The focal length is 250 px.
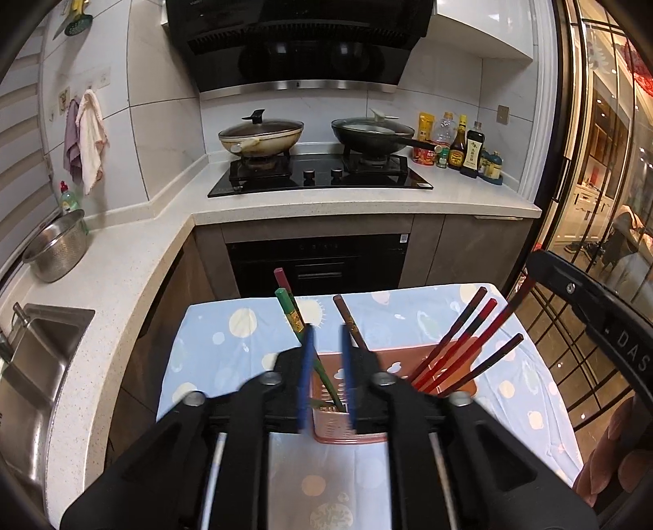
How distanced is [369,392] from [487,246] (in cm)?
102.3

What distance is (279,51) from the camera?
27.68 inches

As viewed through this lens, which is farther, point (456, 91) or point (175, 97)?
point (456, 91)

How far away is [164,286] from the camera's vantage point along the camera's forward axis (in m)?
0.480

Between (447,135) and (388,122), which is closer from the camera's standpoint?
(388,122)

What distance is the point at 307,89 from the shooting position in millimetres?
940

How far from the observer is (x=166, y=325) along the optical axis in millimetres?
487

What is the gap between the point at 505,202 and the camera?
2.554ft

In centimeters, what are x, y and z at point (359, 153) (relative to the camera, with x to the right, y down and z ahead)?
(12.7, -44.2, 92.2)

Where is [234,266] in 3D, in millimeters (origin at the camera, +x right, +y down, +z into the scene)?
(-310, 5, 801)

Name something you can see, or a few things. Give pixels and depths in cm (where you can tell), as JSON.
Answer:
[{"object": "brown chopstick", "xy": [349, 321]}, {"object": "blue patterned cloth", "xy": [229, 350], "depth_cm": 37.3}, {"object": "glass door", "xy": [603, 162]}, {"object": "kitchen counter", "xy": [122, 261], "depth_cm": 46.4}, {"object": "pink perforated utensil holder", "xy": [330, 427], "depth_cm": 21.6}, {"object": "sink", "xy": [36, 359]}]

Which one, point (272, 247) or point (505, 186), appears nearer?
point (272, 247)

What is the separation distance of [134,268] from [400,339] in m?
0.576

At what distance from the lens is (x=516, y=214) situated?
2.512 feet

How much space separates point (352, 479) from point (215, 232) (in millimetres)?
704

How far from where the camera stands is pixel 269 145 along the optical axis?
0.754 m

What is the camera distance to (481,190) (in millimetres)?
850

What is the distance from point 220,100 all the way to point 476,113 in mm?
1339
